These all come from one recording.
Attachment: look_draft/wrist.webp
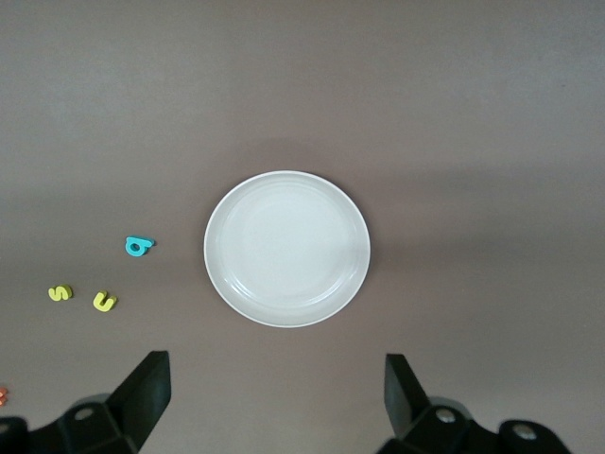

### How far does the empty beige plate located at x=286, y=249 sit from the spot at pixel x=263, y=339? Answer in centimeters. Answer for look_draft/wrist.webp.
13.5

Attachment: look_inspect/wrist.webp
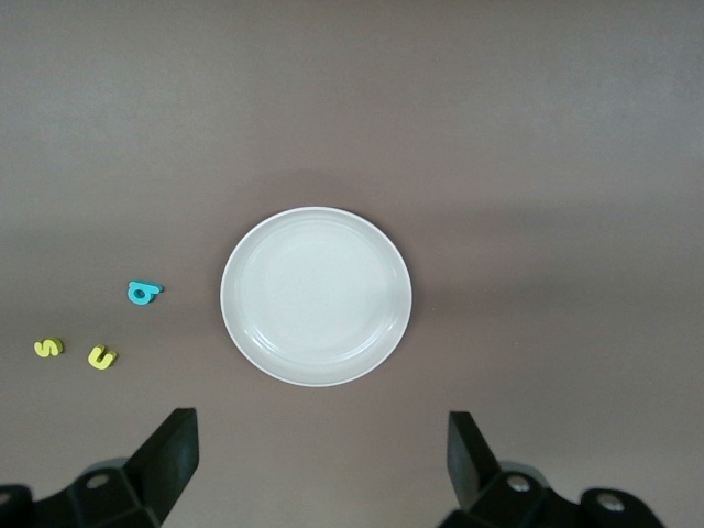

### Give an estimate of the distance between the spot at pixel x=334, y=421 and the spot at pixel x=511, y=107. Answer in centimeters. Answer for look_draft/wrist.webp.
48.1

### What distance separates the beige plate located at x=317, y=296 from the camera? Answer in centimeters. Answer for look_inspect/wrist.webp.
46.6

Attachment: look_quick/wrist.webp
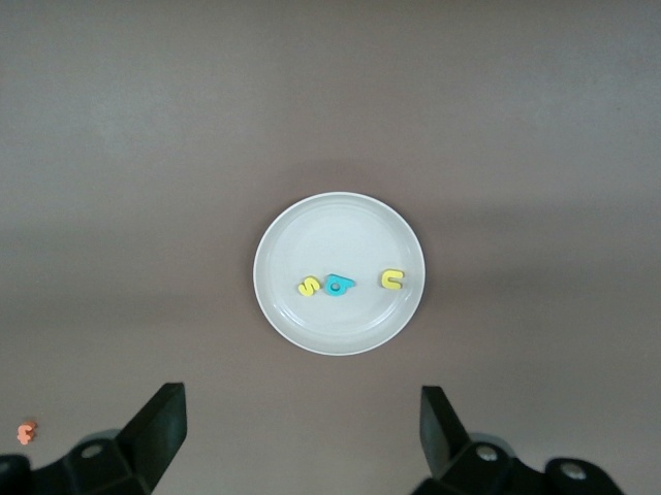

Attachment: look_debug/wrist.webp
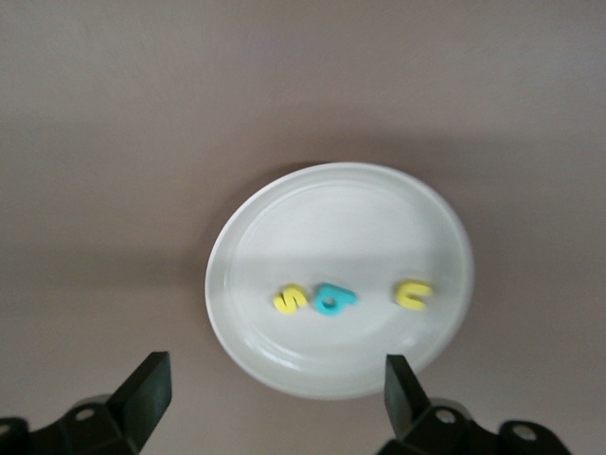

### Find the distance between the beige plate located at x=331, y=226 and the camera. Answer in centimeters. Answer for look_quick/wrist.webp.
47.1

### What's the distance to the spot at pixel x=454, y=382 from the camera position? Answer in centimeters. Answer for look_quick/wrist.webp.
52.3

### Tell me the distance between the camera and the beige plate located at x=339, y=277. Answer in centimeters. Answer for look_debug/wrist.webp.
29.3

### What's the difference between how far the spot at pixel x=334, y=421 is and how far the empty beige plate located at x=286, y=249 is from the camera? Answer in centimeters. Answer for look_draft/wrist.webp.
7.6

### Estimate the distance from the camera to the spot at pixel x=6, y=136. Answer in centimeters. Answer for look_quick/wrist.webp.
44.8

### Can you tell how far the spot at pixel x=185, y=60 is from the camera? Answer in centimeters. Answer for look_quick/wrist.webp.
43.1

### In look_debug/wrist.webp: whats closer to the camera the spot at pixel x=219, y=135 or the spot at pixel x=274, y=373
spot at pixel x=219, y=135

